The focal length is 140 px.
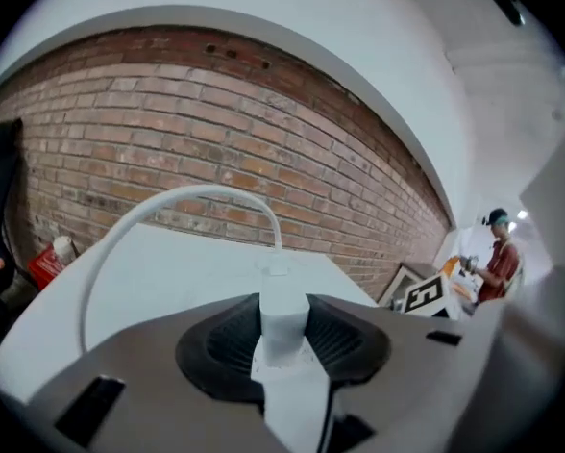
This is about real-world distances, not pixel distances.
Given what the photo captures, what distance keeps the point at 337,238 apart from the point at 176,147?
2.412 ft

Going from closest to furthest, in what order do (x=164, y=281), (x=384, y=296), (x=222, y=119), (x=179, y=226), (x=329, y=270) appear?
(x=164, y=281)
(x=222, y=119)
(x=179, y=226)
(x=329, y=270)
(x=384, y=296)

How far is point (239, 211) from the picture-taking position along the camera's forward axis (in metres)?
0.483

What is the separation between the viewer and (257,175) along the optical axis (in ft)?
1.513

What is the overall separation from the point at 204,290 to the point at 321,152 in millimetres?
567

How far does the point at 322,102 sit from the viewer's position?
43.0 centimetres

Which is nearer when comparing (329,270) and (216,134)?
(216,134)

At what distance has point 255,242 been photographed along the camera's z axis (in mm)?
544

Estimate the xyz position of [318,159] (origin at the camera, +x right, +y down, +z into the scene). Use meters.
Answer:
(0.135, -0.253, 0.506)

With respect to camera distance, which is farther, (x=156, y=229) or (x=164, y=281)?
(x=156, y=229)

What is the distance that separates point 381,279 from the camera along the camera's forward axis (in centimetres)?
103.1

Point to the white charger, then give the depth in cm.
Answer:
[282,314], 7.3 cm

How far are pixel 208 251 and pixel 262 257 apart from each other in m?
0.174

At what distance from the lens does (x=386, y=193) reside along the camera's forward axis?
0.697 m

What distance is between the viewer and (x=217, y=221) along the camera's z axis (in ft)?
1.545

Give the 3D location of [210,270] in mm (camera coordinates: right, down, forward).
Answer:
(-179, 111, 334)

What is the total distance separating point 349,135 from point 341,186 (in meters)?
0.218

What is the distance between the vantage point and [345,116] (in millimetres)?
475
